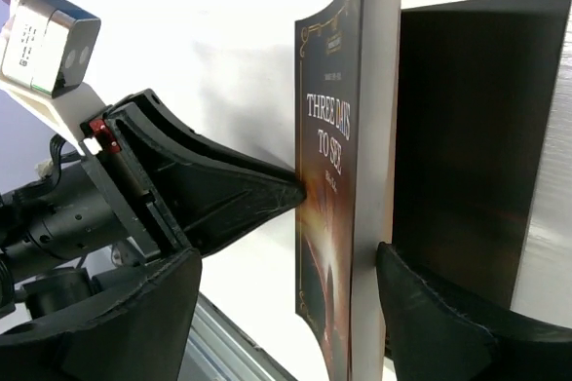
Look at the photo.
hand lateral shift for the book @ (348, 44) (inches; positive means left): -0.9
remaining TCP advance to the book @ (348, 44) (inches): 2.1
